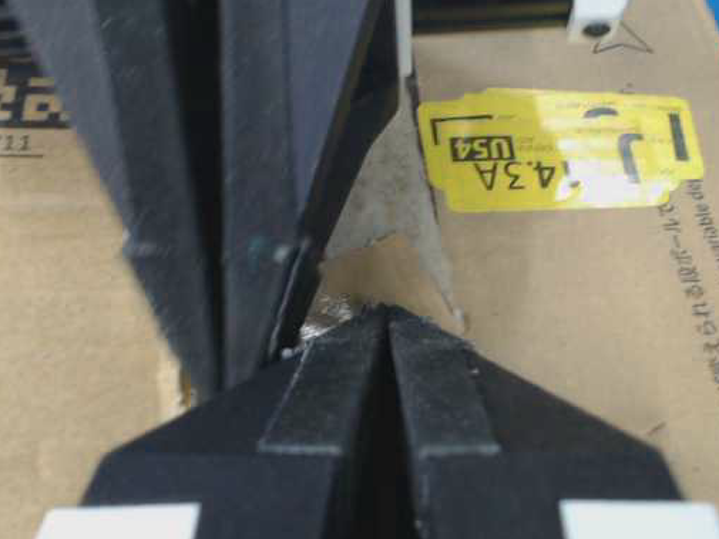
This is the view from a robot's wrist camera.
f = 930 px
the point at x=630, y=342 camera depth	0.173 m
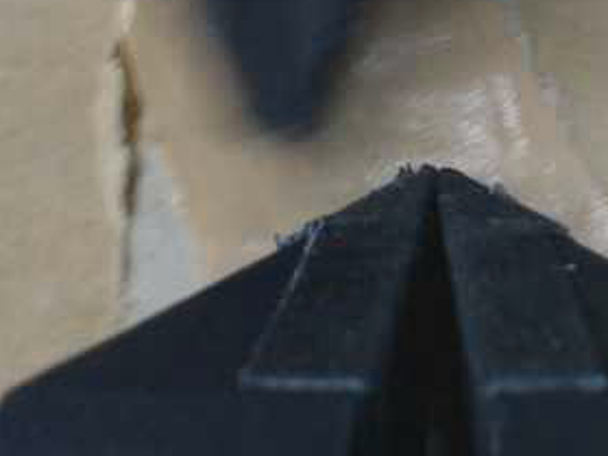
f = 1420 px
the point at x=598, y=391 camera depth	0.095 m
